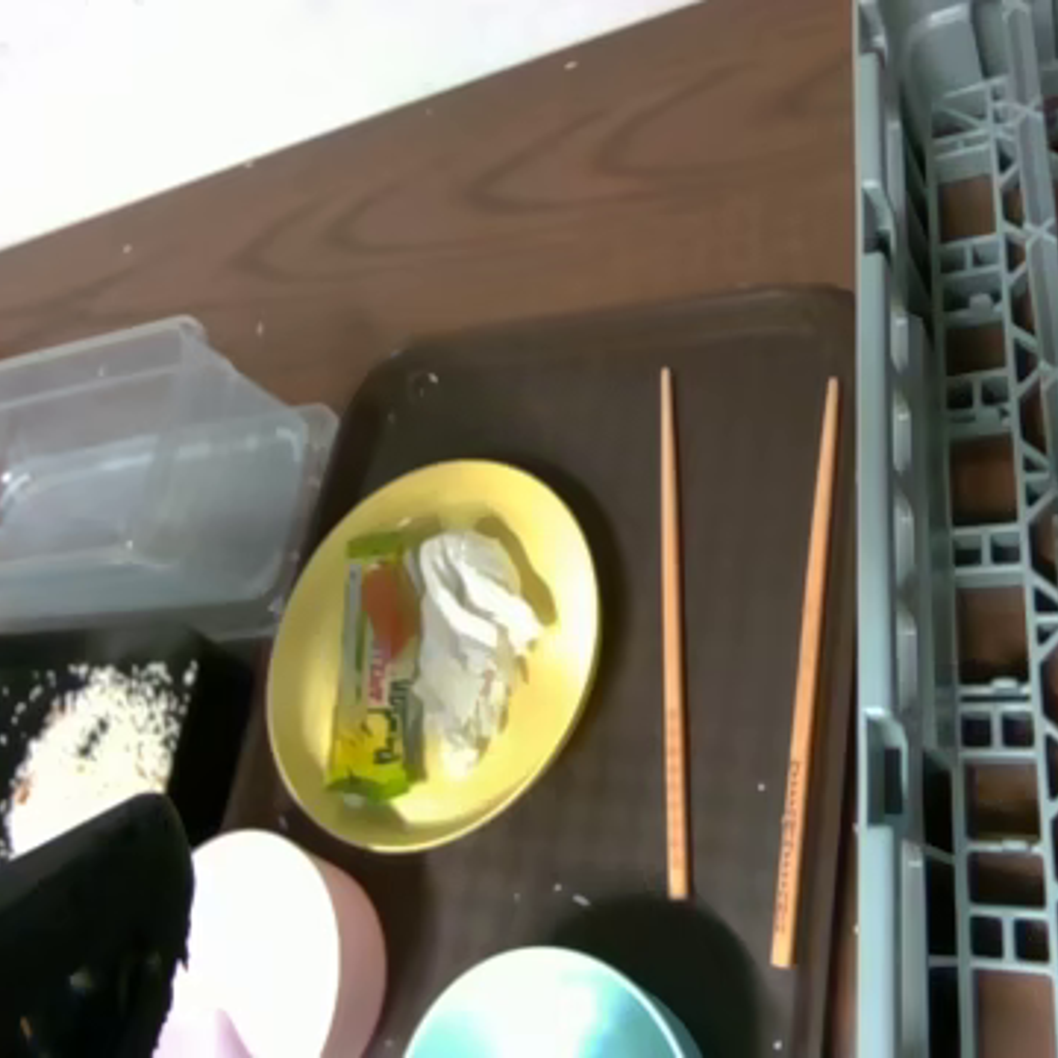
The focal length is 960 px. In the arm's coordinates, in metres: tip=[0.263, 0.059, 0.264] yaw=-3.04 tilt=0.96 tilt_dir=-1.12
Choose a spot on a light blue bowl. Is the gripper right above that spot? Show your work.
Light blue bowl: pixel (542, 1003)
Going straight down, the gripper lands at: (992, 953)
Offset right in the picture ~ -0.160 m
Offset up in the picture ~ -0.017 m
Picture right, in the arm's axes = (cos(yaw), sin(yaw)) = (cos(-3.04), sin(-3.04)) = (-0.995, -0.101)
Picture up, in the arm's axes = (-sin(yaw), cos(yaw)) = (0.101, -0.995)
Move = offset right * picture right + offset up * picture up = -0.160 * (-0.995, -0.101) + (-0.017) * (0.101, -0.995) = (0.157, 0.033) m
Goal = tip + move = (0.263, 0.059) + (0.157, 0.033) = (0.420, 0.092) m
Distance to move = sqrt(0.157**2 + 0.033**2) = 0.160 m
Lined up (within 0.02 m)? 0.160 >= 0.02, so no
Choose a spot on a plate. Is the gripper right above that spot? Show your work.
Plate: pixel (468, 495)
Going straight down, the gripper lands at: (992, 953)
Offset right in the picture ~ -0.221 m
Offset up in the picture ~ 0.209 m
Picture right, in the arm's axes = (cos(yaw), sin(yaw)) = (cos(-3.04), sin(-3.04)) = (-0.995, -0.101)
Picture up, in the arm's axes = (-sin(yaw), cos(yaw)) = (0.101, -0.995)
Move = offset right * picture right + offset up * picture up = -0.221 * (-0.995, -0.101) + 0.209 * (0.101, -0.995) = (0.241, -0.186) m
Goal = tip + move = (0.263, 0.059) + (0.241, -0.186) = (0.504, -0.127) m
Distance to move = sqrt(0.241**2 + (-0.186)**2) = 0.304 m
Lined up (within 0.02 m)? 0.304 >= 0.02, so no
